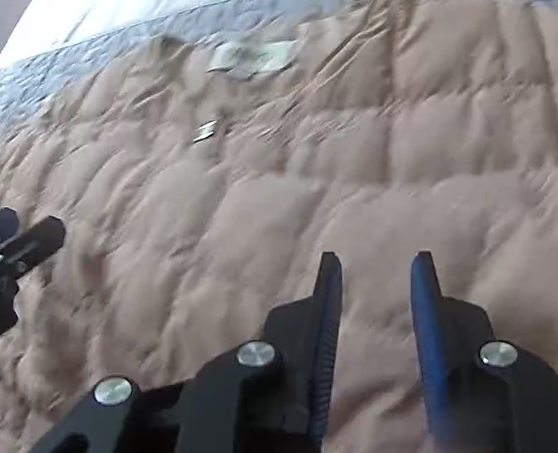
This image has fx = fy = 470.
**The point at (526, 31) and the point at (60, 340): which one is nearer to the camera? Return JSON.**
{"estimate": "point at (526, 31)"}

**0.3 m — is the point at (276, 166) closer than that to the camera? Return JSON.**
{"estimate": true}

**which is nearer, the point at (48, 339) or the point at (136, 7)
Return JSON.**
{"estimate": "point at (48, 339)"}

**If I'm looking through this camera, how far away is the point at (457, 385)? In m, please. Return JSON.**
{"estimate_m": 0.08}

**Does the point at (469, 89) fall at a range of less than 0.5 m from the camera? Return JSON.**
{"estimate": true}

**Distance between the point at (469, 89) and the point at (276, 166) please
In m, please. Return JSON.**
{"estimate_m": 0.10}

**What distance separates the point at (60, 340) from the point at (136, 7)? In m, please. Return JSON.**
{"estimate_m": 0.33}

